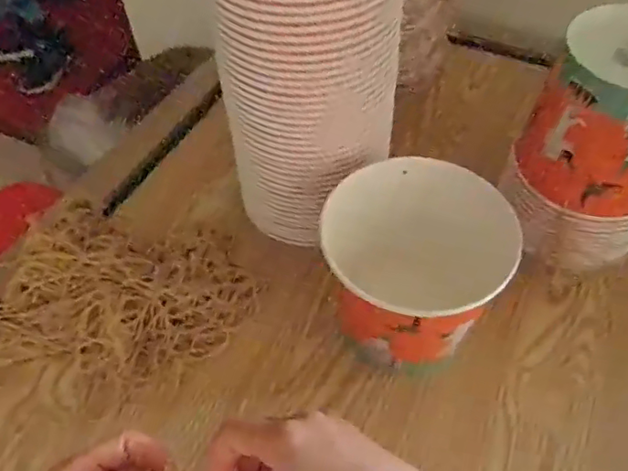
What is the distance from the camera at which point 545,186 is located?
0.536 metres

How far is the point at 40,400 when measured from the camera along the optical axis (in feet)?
1.659

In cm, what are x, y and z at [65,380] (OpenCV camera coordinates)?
(-22.1, 12.9, 51.3)

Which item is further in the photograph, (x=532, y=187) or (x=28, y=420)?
(x=532, y=187)

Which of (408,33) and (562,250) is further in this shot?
(408,33)

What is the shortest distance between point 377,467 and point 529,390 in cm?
27.7

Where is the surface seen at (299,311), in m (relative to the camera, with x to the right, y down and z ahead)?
(-0.014, 0.075, 0.554)

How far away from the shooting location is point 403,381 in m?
0.505

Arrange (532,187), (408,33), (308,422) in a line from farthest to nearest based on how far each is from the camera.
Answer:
1. (408,33)
2. (532,187)
3. (308,422)

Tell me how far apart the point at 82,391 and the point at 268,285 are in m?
0.191

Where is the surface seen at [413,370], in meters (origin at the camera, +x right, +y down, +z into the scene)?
(0.091, 0.124, 0.507)

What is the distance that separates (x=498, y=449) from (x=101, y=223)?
461 mm

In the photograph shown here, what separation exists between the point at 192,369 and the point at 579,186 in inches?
15.53

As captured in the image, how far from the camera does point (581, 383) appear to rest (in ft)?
1.669

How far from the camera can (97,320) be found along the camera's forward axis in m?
0.517

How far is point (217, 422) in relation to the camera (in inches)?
19.93

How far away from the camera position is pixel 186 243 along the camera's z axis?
595 mm

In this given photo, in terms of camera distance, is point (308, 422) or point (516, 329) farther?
point (516, 329)

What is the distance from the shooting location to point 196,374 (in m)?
0.524

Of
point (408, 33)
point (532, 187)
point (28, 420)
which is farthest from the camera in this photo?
point (408, 33)

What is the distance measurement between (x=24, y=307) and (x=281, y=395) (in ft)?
0.836

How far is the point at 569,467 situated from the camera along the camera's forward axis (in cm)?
46.9

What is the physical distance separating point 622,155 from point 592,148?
25 millimetres
